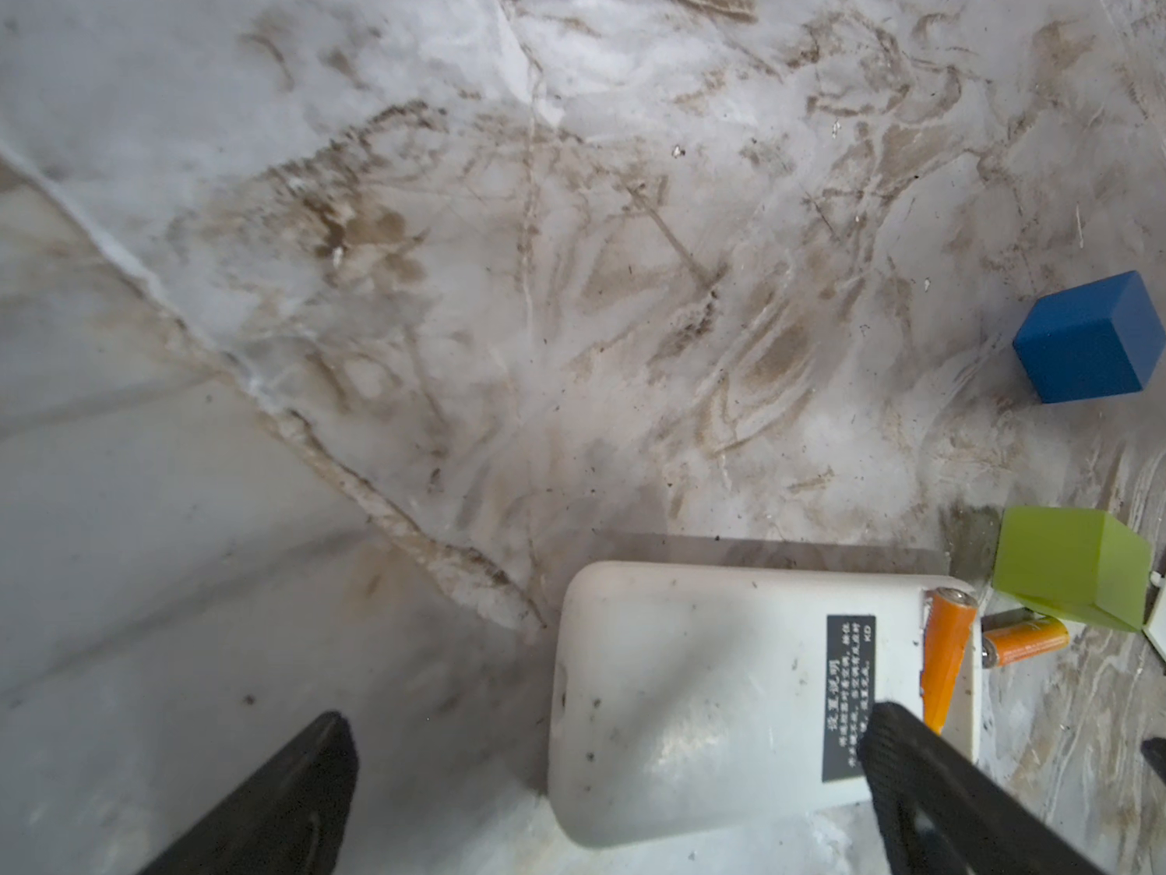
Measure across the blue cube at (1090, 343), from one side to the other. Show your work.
Real span ~ 3.9 cm
Edges: (1074, 287), (1105, 396)
Span in pixels = sqrt((1105 - 1074)**2 + (396 - 287)**2) = 113 px
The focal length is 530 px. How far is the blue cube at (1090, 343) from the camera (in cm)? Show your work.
Distance = focal length * real span / span in pixels = 530 * 3.9 / 113 = 18.3 cm
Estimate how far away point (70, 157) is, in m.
0.092
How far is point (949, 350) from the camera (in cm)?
18.8
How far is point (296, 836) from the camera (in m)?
0.078
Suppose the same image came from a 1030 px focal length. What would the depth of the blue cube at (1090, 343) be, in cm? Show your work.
Distance = focal length * real span / span in pixels = 1030 * 3.9 / 113 = 35.5 cm
